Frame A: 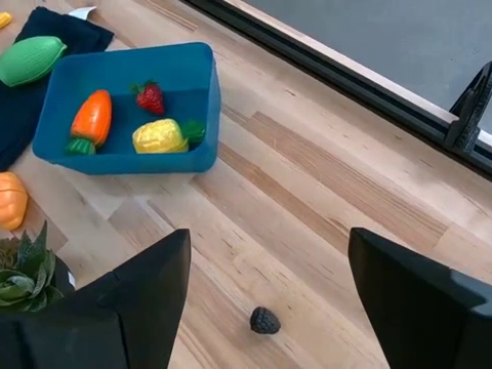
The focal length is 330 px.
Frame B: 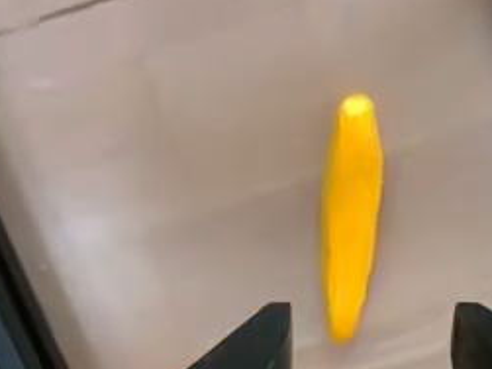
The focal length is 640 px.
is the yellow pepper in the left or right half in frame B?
right
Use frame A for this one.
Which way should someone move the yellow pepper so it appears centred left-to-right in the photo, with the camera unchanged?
right
